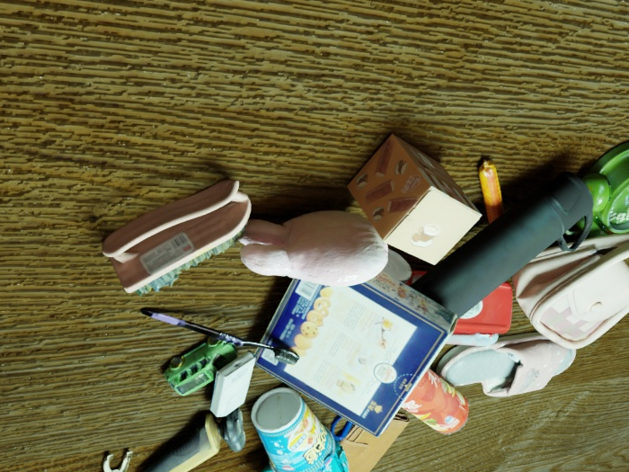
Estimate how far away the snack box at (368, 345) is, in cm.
95.7
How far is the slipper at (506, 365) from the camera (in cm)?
128.4
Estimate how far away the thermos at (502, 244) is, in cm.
98.7
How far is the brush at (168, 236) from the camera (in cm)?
79.3
